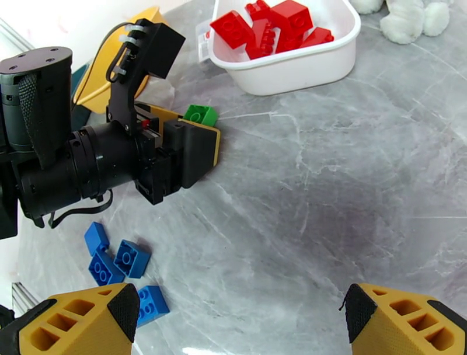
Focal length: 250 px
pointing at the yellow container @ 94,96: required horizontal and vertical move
Left by 239 mm, up by 52 mm.
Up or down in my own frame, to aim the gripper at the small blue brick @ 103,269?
Down.
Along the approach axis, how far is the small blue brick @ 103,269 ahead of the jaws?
111 mm.
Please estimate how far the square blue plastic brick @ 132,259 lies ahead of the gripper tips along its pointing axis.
111 mm.
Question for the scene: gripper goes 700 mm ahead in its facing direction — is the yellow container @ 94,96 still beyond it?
No.
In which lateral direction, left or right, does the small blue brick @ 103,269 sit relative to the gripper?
Left.
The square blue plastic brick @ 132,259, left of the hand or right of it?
Left.
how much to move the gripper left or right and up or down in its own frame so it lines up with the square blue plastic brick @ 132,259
Left by 116 mm, down by 98 mm.
